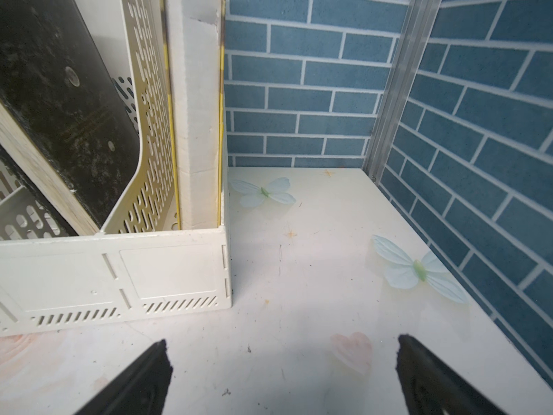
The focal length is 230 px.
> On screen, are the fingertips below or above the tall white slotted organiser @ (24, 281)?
Below.
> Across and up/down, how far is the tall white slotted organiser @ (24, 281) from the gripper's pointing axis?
19.0 cm to the left and 3.3 cm down.
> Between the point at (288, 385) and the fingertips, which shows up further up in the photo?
The fingertips.
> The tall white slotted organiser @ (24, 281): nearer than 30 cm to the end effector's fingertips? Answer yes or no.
Yes.
